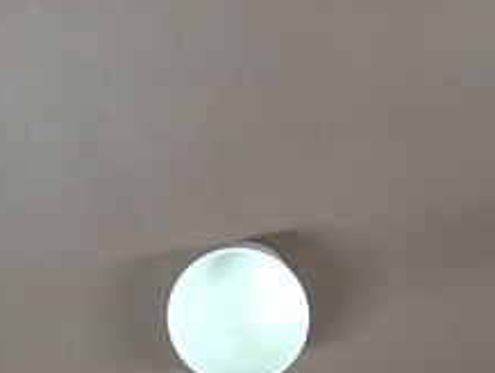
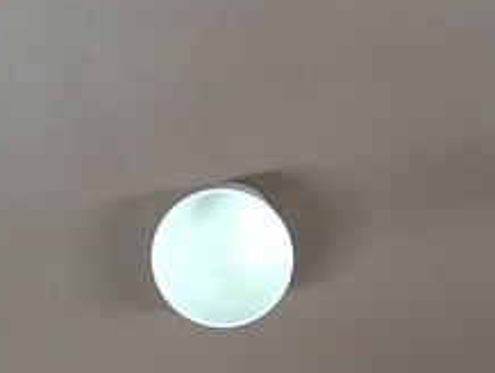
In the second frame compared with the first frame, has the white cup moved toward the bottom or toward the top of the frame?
Toward the top.

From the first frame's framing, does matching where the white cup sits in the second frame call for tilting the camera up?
No.

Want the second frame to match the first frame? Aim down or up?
Up.

